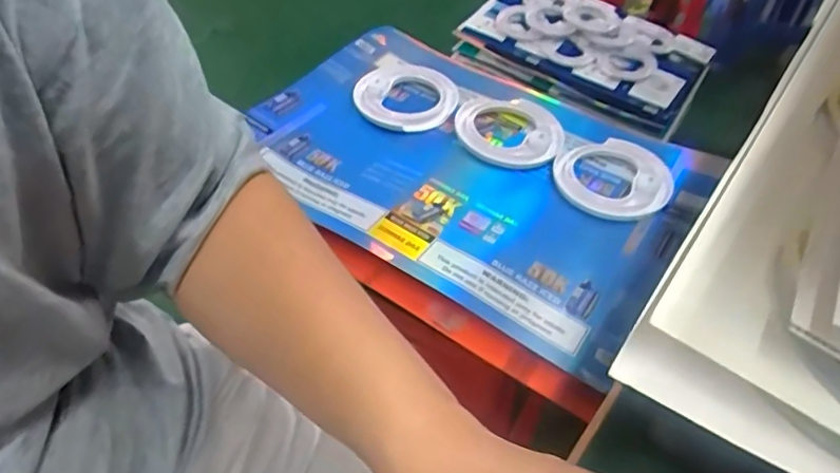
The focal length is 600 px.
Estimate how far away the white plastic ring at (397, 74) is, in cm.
80.3
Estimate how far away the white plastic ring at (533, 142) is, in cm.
76.0
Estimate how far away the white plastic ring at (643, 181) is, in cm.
72.2
